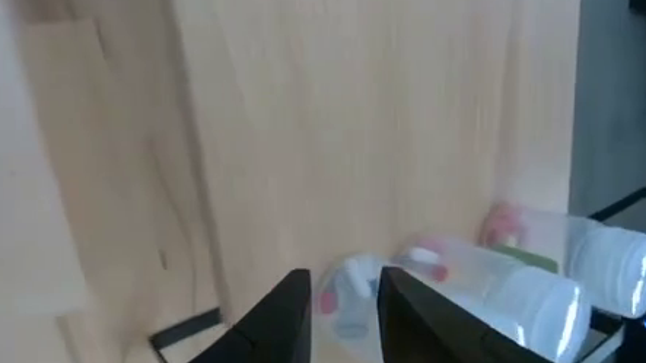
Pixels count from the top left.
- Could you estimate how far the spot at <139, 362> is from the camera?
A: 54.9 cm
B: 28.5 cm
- B
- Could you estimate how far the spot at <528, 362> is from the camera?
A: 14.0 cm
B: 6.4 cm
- B
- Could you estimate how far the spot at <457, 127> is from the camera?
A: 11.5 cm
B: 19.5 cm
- B
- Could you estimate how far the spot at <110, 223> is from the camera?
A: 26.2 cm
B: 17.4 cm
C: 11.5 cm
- A
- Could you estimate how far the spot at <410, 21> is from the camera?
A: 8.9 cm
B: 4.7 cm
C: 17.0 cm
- C
